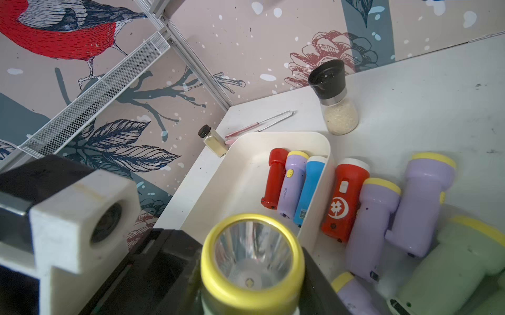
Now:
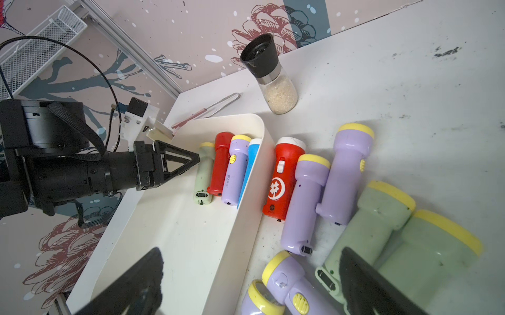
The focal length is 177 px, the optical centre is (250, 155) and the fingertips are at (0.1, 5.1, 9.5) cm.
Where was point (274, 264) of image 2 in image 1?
[339, 284]
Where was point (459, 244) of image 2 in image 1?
out of view
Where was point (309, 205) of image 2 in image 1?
[380, 231]
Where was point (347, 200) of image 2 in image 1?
[427, 233]
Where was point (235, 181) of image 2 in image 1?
[292, 195]
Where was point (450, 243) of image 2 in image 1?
out of view
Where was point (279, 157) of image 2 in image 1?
[342, 178]
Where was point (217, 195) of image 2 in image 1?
[272, 206]
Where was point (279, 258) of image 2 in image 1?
[344, 279]
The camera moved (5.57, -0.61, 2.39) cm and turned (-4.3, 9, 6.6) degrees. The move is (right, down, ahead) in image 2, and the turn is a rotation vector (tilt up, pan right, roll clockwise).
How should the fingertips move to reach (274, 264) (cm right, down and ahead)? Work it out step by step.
Same point in image 1: (339, 284)
Lens distortion: small
With the camera's turn undone = (339, 284) rotated by (4.3, -9, -6.6) degrees = (315, 249)
Shift in x = 315 - 274 = 41 px
Pixels from centre = 315 - 250 = 65 px
Depth = (focal length * move right - pixels from centre * move ahead) / shift = (177 * 5.57 - 65 * 2.39) / 41 = (985.89 - 155.35) / 41 = 830.54 / 41 = 20.3 cm
Right of the camera ~ 2.7 cm
Down from the camera ~ 11.7 cm
Offset = (right, down, depth) - fingertips = (2.7, 11.7, 20.3) - (0.1, 5.1, 9.5) = (2.6, 6.6, 10.8) cm
Is that point where the fingertips would close? no
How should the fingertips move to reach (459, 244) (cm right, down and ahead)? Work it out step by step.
Same point in image 1: out of view, so can't triangulate
Depth ~ 14.1 cm
Right of the camera ~ 16.7 cm
Down from the camera ~ 6.7 cm
Offset = (right, down, depth) - fingertips = (16.7, 6.7, 14.1) - (0.1, 5.1, 9.5) = (16.6, 1.6, 4.6) cm
Is that point where the fingertips would close? no
